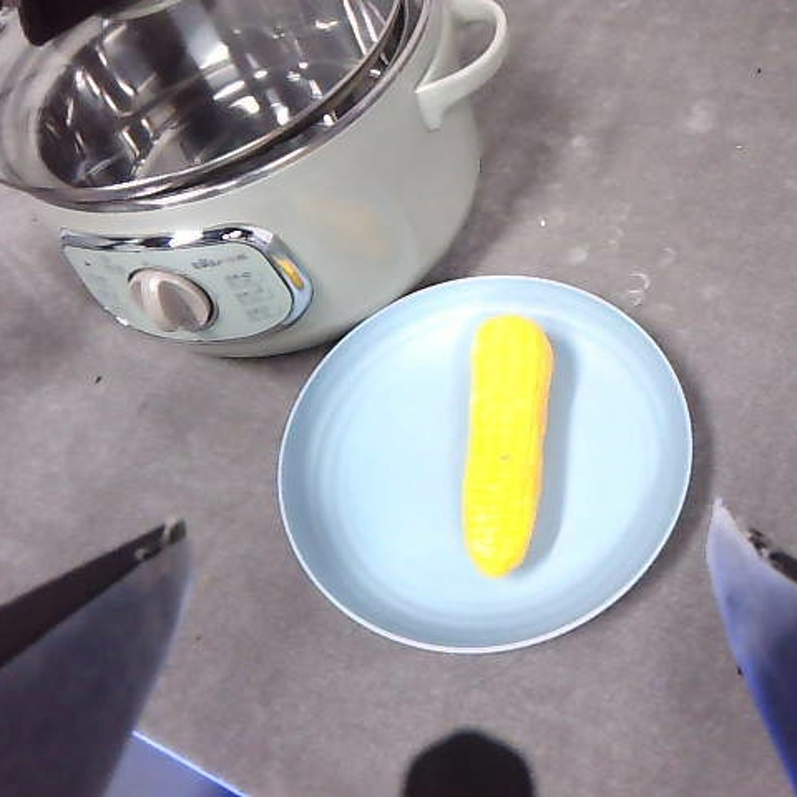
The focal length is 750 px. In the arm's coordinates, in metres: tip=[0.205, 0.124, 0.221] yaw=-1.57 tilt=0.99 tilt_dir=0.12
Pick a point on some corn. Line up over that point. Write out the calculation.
Corn: at (508, 439)
Spot straight below the gripper: (544, 752)
Error right in the picture ≈ -0.006 m
Error up in the picture ≈ 0.125 m
Picture right, in the arm's axes = (cos(yaw), sin(yaw)) = (cos(-1.57), sin(-1.57)) = (0.001, -1.000)
Picture up, in the arm's axes = (-sin(yaw), cos(yaw)) = (1.000, 0.001)
Move = error right × picture right + error up × picture up = -0.006 × (0.001, -1.000) + 0.125 × (1.000, 0.001) = (0.125, 0.006) m
Target = tip + move = (0.205, 0.124) + (0.125, 0.006) = (0.330, 0.130) m
Distance to move = √(0.125² + 0.006²) = 0.125 m
Lined up before moving (within 0.02 m)? 0.125 ≥ 0.02, so no
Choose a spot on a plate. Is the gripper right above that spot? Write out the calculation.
Plate: at (396, 497)
Spot straight below the gripper: (544, 752)
Error right in the picture ≈ -0.066 m
Error up in the picture ≈ 0.116 m
Picture right, in the arm's axes = (cos(yaw), sin(yaw)) = (cos(-1.57), sin(-1.57)) = (0.001, -1.000)
Picture up, in the arm's axes = (-sin(yaw), cos(yaw)) = (1.000, 0.001)
Move = error right × picture right + error up × picture up = -0.066 × (0.001, -1.000) + 0.116 × (1.000, 0.001) = (0.116, 0.066) m
Target = tip + move = (0.205, 0.124) + (0.116, 0.066) = (0.321, 0.190) m
Distance to move = √(0.116² + 0.066²) = 0.133 m
Lined up (within 0.02 m)? 0.133 ≥ 0.02, so no
